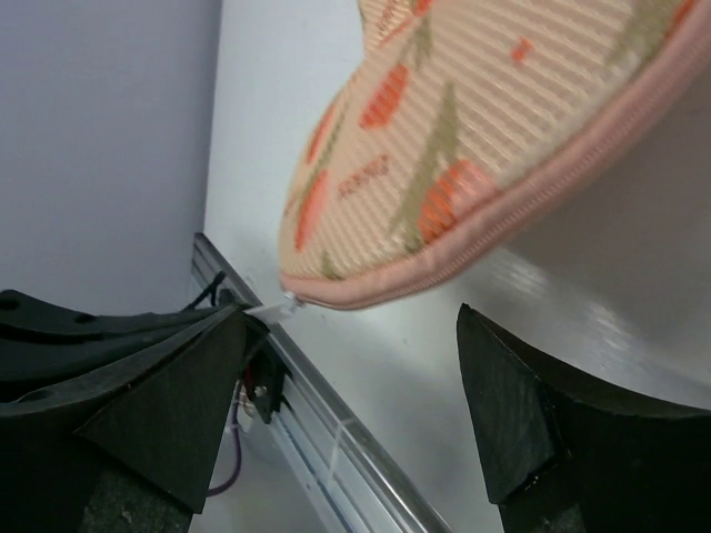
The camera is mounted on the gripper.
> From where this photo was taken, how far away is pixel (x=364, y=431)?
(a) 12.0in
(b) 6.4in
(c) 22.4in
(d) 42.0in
a
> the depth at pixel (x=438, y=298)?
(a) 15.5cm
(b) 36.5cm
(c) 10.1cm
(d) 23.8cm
d
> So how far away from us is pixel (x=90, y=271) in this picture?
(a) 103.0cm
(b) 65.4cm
b
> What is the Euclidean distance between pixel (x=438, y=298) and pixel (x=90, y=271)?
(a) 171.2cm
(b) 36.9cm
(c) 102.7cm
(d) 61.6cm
d
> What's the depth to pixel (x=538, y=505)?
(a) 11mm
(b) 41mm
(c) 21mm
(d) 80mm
d
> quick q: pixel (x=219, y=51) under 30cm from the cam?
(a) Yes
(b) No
b
